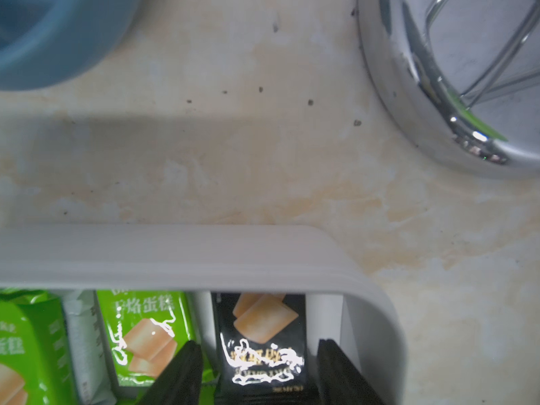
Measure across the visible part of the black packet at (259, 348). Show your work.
Physical span ≈ 4.3 cm
Edges: (217, 349), (306, 347)
Span in pixels = √((306 - 217)² + (349 - 347)²) = 89 px
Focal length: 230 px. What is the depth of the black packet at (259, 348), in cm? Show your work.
Depth = focal length × physical span / span in pixels = 230 × 4.3 / 89 = 11.1 cm
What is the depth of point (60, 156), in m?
0.113
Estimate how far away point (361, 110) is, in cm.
10.3
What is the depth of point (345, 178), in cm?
10.8
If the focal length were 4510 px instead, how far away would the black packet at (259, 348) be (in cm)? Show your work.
Depth = focal length × physical span / span in pixels = 4510 × 4.3 / 89 = 217.9 cm
